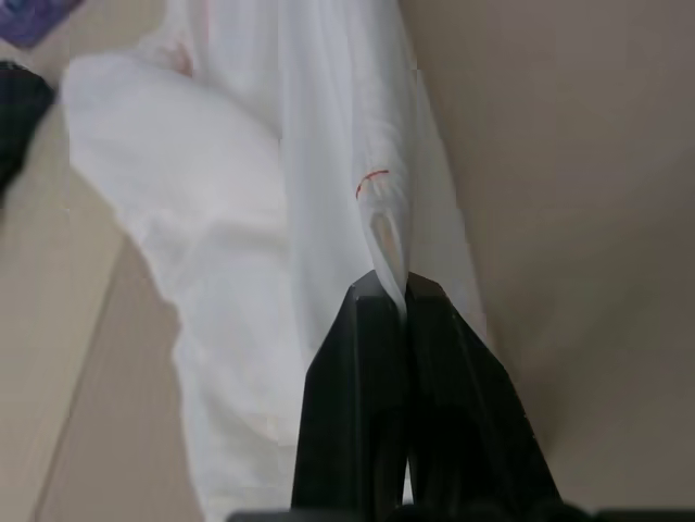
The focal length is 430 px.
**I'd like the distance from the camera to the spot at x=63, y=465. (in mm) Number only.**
275

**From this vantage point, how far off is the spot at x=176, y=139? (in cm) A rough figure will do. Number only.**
25

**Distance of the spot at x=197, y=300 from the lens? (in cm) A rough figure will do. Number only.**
24

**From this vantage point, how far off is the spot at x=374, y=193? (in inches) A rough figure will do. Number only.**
3

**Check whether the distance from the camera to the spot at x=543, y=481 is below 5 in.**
yes

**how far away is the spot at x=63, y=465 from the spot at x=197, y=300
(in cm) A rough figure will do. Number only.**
16

